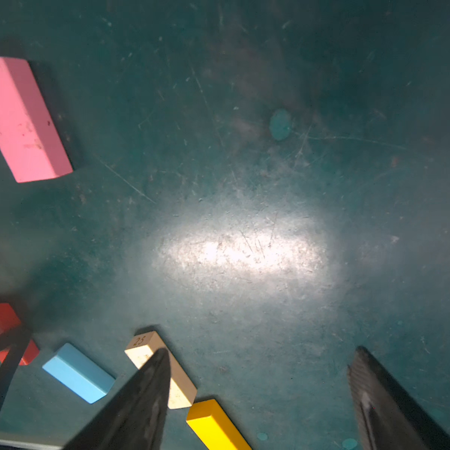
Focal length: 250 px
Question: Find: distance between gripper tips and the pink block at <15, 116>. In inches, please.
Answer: I'd put it at 6.9 inches.

